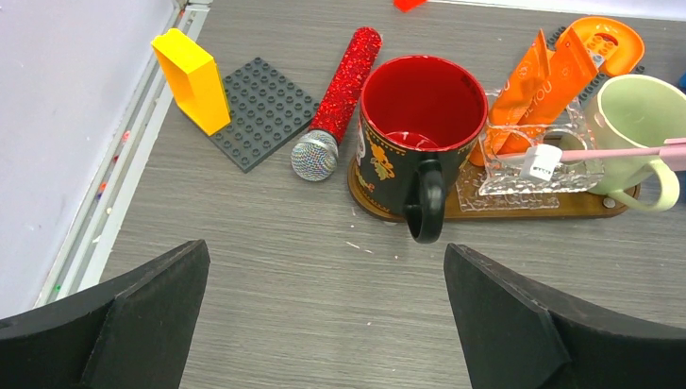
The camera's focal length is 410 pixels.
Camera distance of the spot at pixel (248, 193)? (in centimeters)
approx. 44.7 cm

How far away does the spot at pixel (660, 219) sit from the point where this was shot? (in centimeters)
approx. 44.2 cm

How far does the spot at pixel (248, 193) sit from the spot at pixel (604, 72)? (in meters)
approx. 0.475 m

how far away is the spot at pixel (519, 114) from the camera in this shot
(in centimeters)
approx. 36.6 cm

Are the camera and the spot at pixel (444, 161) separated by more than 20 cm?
yep

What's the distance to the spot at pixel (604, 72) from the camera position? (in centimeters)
approx. 53.3 cm

